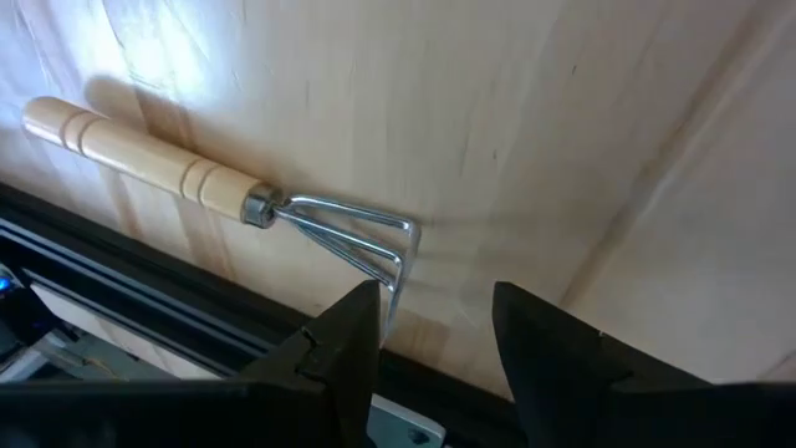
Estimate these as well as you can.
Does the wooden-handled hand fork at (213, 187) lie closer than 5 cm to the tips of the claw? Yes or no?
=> No.
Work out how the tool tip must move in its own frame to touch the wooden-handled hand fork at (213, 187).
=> Left 7.6 cm; up 2.1 cm; forward 4.0 cm.
